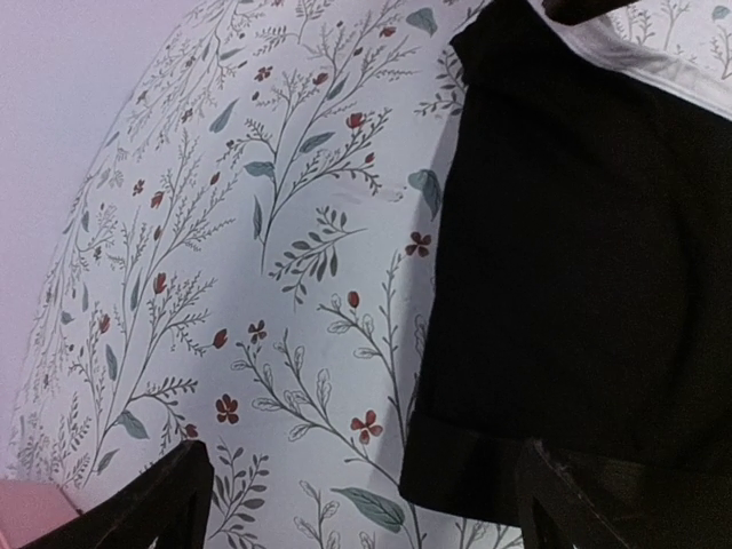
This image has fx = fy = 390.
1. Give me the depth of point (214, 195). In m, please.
around 0.242 m
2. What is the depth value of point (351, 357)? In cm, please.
around 17.0 cm
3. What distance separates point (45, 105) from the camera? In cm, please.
around 29.2 cm
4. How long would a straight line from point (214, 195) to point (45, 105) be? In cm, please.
around 27.2 cm
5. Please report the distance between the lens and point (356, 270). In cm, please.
around 18.2 cm
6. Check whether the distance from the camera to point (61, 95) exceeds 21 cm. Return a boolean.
true
